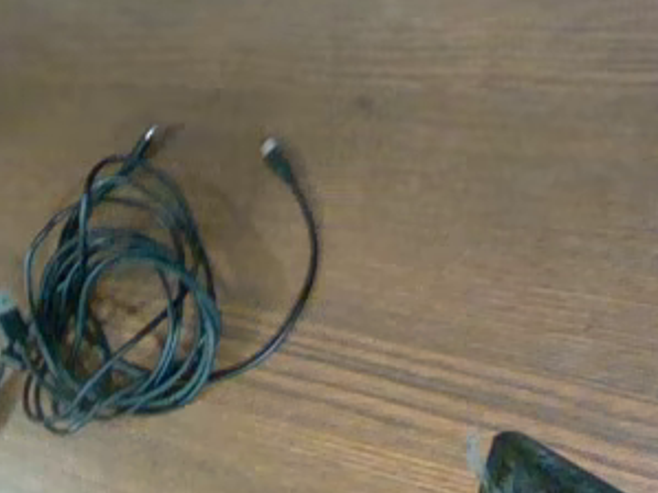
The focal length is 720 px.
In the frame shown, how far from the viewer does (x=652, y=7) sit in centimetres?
37.8

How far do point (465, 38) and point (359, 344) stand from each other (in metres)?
0.172

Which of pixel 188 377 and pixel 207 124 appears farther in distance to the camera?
pixel 207 124

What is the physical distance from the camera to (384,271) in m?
0.364

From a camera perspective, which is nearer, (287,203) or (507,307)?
(507,307)

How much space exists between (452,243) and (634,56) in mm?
125

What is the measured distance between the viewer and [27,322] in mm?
390

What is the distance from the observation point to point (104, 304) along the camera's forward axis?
1.282 ft

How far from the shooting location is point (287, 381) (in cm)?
35.7

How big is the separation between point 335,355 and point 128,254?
0.413 feet

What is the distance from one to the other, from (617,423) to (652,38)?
18.2 cm

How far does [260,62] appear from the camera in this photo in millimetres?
419

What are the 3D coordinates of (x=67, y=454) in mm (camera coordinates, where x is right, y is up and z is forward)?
(-139, -112, 368)

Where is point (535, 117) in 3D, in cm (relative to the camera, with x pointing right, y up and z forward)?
(9.8, 6.4, 37.3)

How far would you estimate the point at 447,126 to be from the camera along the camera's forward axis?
0.381m

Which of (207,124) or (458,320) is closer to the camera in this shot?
(458,320)

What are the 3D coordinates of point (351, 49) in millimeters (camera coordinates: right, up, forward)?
(12, 111, 408)

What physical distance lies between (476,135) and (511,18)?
6.9 centimetres

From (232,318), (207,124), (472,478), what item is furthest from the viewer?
(207,124)

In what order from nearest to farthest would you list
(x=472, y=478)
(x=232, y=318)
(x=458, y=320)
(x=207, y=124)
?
(x=472, y=478)
(x=458, y=320)
(x=232, y=318)
(x=207, y=124)

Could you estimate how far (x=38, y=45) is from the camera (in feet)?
1.529

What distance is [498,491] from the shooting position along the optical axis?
0.327 ft

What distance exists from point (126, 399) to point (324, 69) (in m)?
0.212
